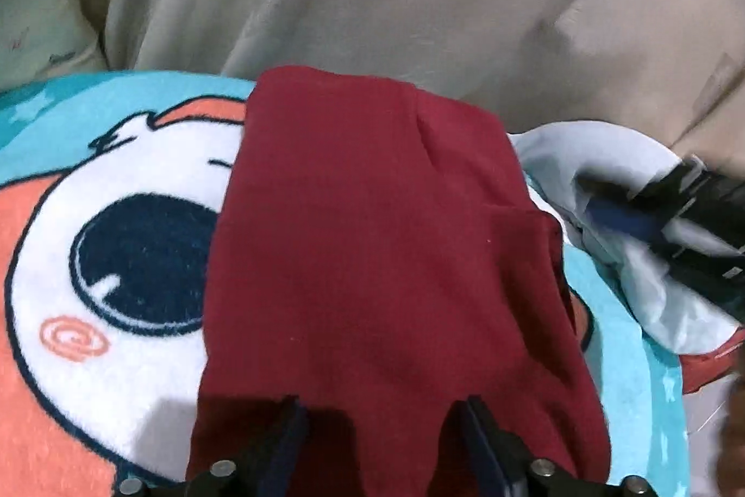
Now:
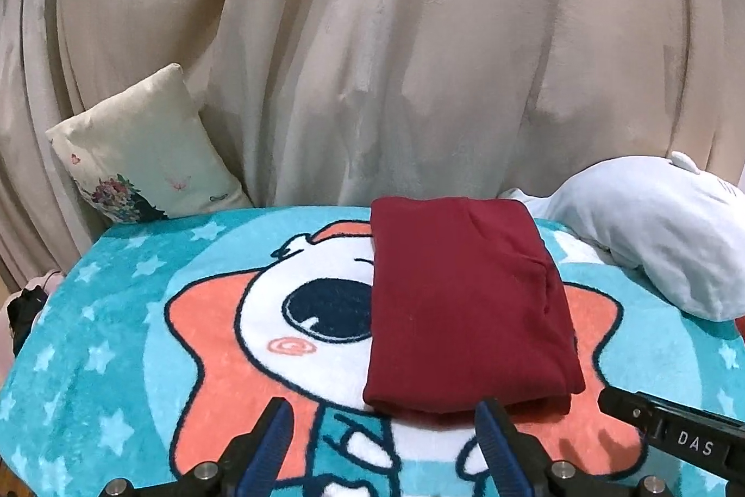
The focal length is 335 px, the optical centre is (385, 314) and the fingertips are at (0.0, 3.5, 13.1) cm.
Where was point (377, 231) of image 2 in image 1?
[254, 114]
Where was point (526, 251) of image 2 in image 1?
[504, 200]
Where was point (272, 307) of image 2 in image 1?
[58, 247]
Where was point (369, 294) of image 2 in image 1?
[213, 230]
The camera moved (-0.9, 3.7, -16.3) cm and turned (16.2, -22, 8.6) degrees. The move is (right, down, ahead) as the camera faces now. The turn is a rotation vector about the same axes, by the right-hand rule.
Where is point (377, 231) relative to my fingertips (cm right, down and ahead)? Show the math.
Same point in image 1: (254, 114)
Lens distortion: too large to triangulate
Estimated depth ≈ 34.1 cm
Right of the camera ≈ -0.8 cm
Down from the camera ≈ -8.6 cm
Offset = (right, down, depth) - fingertips = (-0.8, -8.6, 34.1) - (0.0, 3.5, 13.1) = (-0.8, -12.1, 21.0) cm
Would the fingertips close on that exact spot? no
